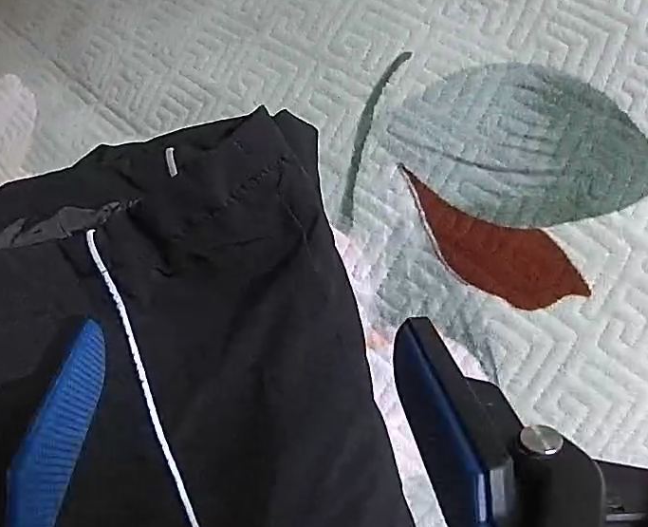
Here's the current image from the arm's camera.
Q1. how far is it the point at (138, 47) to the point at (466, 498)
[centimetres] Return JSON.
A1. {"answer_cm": 37.9}

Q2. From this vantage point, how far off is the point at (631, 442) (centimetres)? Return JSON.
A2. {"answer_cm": 24.0}

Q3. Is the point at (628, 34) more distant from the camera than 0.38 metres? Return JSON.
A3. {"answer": false}

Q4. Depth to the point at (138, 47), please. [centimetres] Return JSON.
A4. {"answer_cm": 37.4}

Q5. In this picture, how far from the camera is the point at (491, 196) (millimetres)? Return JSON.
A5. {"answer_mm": 276}

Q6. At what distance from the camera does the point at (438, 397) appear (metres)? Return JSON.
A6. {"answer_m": 0.096}

